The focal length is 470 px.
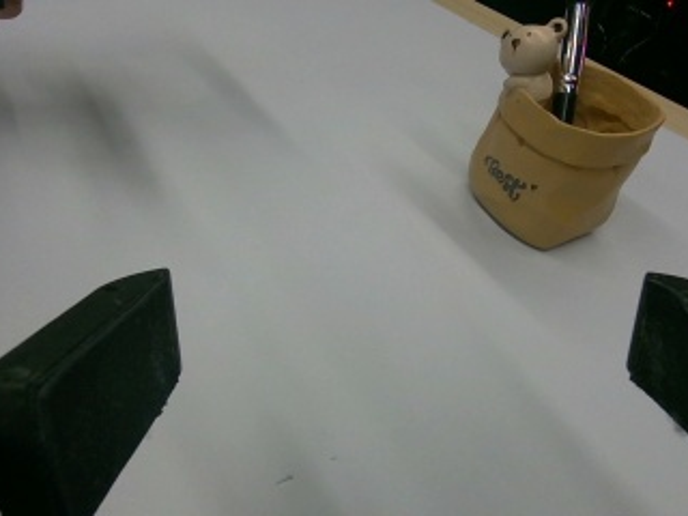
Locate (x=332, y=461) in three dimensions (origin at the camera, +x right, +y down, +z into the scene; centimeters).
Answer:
(-0.4, 7.7, 17.7)

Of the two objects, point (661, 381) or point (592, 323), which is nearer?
point (661, 381)

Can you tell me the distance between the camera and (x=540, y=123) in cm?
21.8

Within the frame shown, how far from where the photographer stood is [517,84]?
22.8cm

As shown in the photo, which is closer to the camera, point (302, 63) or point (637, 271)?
point (637, 271)

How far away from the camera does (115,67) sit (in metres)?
0.381

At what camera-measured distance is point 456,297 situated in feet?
0.769

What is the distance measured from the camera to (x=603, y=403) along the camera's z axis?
0.647 ft

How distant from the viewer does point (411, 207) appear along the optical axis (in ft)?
0.922

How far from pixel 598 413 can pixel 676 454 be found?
0.031 m

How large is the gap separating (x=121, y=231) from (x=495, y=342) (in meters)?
0.203

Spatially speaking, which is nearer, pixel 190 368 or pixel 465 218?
pixel 190 368

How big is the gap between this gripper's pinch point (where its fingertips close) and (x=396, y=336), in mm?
109

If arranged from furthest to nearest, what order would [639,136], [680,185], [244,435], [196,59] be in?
[196,59] > [680,185] > [639,136] > [244,435]

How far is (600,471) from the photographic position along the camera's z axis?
177 millimetres

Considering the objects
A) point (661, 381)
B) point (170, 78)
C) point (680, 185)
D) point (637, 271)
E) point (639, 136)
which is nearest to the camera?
point (661, 381)

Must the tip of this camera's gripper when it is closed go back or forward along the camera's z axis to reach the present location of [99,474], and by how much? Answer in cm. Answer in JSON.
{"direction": "back", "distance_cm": 4.7}

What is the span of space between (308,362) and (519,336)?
0.100 m

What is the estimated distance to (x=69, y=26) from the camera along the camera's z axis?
1.398 ft

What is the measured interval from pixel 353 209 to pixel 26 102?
254 millimetres

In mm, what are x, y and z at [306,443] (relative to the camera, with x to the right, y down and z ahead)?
(-14, 72, 181)

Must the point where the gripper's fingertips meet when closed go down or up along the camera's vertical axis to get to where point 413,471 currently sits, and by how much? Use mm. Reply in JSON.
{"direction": "down", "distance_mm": 73}

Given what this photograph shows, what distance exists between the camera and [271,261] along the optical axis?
24.6 centimetres

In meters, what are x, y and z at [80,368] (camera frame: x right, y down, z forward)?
(-0.034, 0.014, 0.062)

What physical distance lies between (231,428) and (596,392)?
0.514ft

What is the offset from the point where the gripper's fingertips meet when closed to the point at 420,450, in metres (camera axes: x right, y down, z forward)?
(0.017, 0.067, 0.069)
